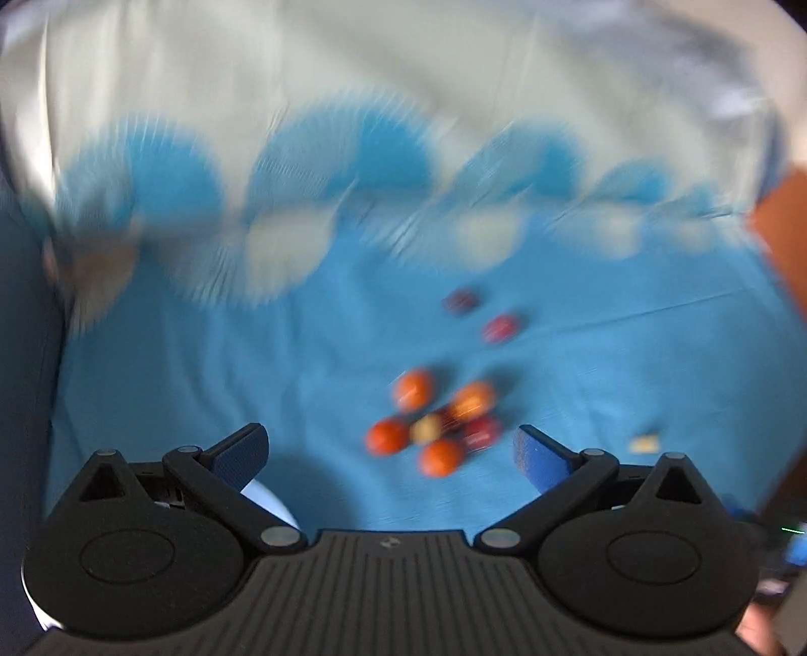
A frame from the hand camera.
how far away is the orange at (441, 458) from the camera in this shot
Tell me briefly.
It's roughly 351 mm from the lens.
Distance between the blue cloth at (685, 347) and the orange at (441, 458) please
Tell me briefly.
That's roughly 478 mm.
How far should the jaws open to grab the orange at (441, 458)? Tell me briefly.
It measures about 47 mm.
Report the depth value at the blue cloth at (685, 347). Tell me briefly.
Looks like 493 mm.
